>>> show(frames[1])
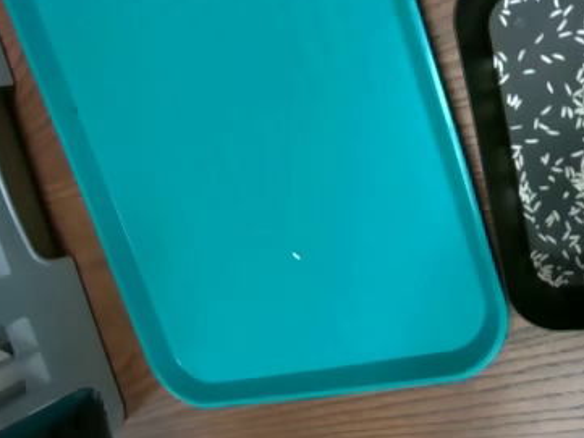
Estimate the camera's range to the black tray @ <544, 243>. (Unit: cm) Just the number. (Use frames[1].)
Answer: 28.6
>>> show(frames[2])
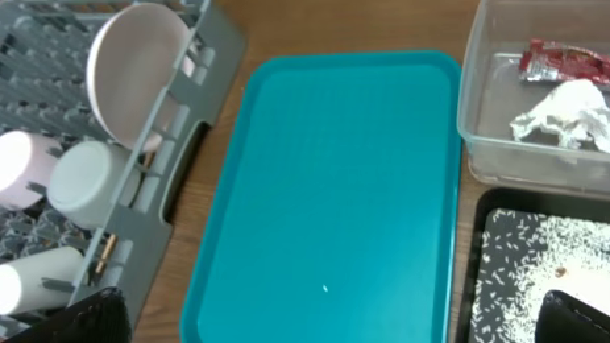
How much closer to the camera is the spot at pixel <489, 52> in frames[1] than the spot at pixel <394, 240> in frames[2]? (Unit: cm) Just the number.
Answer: 20.0
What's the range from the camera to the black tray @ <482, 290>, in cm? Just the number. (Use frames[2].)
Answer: 42.5
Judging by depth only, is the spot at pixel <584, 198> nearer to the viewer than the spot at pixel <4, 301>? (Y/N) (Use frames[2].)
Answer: Y.
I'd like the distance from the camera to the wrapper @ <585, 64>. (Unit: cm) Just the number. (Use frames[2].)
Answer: 44.4
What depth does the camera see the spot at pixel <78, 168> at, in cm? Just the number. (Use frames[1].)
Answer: 44.4
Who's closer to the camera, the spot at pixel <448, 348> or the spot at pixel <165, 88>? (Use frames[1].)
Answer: spot at pixel <448, 348>
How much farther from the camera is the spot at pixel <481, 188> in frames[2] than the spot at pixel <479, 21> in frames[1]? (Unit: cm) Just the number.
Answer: 18.8
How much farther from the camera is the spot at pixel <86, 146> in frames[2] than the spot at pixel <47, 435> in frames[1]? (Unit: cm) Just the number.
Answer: 49.2
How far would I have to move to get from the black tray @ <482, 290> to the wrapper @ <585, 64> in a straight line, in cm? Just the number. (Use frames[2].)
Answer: 27.1
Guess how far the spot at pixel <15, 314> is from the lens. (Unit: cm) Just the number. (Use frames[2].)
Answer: 51.4
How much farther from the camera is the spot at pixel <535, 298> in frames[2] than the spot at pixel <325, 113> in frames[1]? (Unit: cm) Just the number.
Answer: 6.8
